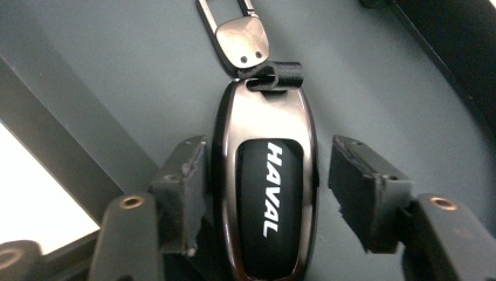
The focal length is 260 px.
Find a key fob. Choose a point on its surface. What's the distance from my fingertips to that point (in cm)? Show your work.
Where the fingertips would meet: at (267, 155), depth ~ 11.2 cm
Key fob: at (263, 152), depth ~ 8.2 cm
Forward = object depth - fingertip depth = 8.2 - 11.2 = -3.0 cm
Right of the fingertips ~ -0.4 cm
Down from the fingertips ~ -0.3 cm
Distance = sqrt(forward**2 + right**2 + down**2) = sqrt((-3.0)**2 + (-0.4)**2 + (-0.3)**2) = 3.0 cm
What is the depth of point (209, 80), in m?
0.111
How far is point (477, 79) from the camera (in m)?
0.116
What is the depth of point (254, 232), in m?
0.082
